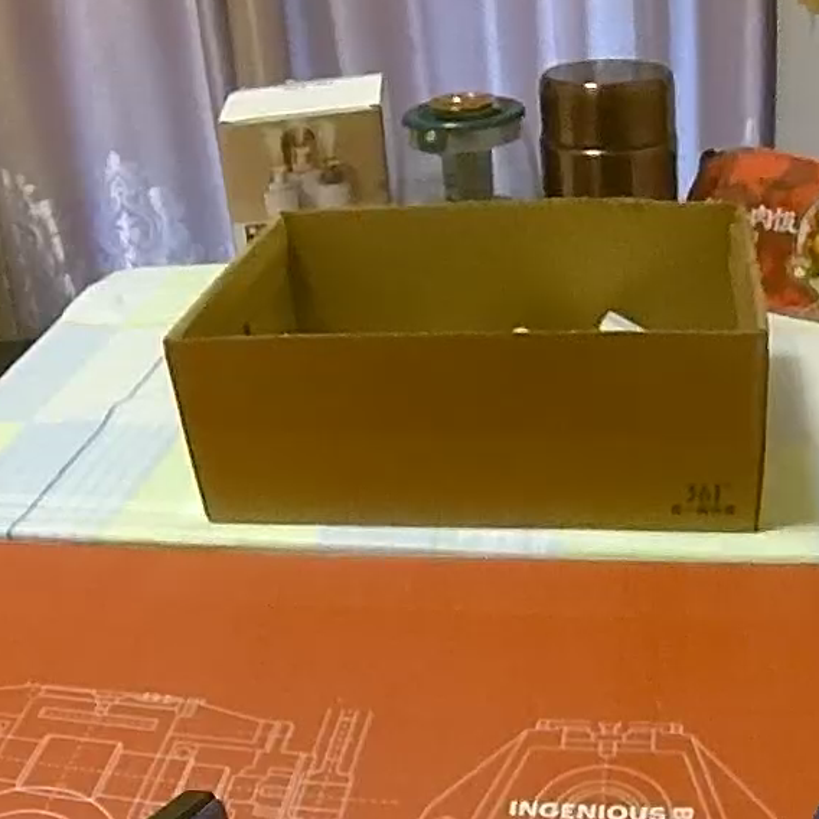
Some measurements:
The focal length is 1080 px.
To make space for a caption beside the green-lidded jar, away from the brown canister, should the image be padded on the left or right edge?
=> left
If the robot turns its camera a little to the left, does the brown canister move toward the middle of the view?
=> no
